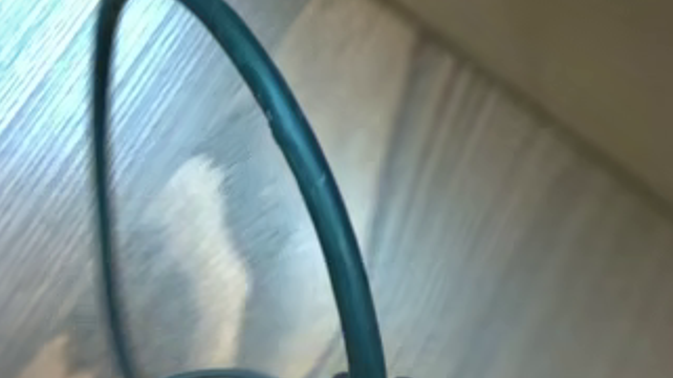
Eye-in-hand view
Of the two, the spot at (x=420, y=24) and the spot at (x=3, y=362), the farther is the spot at (x=420, y=24).
